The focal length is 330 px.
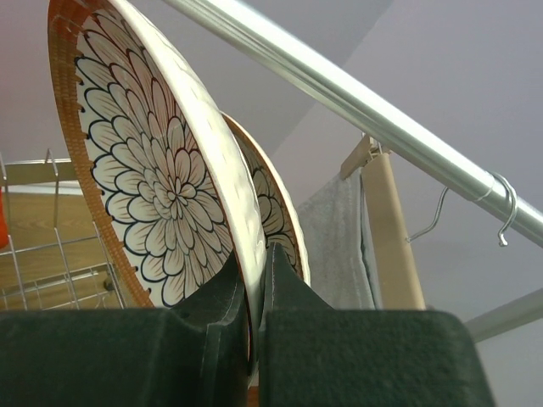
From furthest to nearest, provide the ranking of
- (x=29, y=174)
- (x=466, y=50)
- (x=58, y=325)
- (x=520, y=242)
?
1. (x=466, y=50)
2. (x=520, y=242)
3. (x=29, y=174)
4. (x=58, y=325)

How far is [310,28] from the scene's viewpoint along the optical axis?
1.772ft

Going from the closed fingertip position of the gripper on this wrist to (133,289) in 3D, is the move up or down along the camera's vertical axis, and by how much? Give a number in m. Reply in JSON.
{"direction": "down", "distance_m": 0.041}

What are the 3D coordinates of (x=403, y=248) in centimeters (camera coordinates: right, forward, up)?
(9.4, 24.1, -3.2)

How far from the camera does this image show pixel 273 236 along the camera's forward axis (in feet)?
0.535

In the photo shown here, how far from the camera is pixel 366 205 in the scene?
11.51 inches

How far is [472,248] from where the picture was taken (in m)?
0.437

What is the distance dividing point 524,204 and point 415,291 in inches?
3.29

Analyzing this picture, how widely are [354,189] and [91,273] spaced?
48.7cm

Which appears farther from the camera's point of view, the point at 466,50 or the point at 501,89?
the point at 466,50

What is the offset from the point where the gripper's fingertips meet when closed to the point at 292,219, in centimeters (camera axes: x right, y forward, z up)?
(1.5, 0.5, 1.3)

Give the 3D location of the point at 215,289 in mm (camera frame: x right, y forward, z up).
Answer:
(-16, 91, -23)

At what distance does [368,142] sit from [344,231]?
84 mm

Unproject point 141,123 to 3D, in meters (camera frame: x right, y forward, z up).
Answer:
(-0.078, 0.195, 0.048)

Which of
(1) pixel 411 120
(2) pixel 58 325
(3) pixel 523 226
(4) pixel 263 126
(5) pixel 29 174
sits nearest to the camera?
(2) pixel 58 325

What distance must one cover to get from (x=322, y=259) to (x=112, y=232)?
0.198m

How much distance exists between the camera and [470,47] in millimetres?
452

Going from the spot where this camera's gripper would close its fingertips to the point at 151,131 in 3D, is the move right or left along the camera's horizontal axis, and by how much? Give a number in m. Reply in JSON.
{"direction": "left", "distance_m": 0.065}

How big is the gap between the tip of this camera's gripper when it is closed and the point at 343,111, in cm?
8.1

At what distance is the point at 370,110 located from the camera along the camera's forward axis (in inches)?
6.54

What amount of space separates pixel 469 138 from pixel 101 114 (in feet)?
1.475

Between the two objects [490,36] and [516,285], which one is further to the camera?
[490,36]

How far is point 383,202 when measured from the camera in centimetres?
27.1

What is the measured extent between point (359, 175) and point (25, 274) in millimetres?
535

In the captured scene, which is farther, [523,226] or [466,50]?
[466,50]

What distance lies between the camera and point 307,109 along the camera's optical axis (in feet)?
2.308

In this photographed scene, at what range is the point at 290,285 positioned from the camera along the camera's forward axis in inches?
3.67
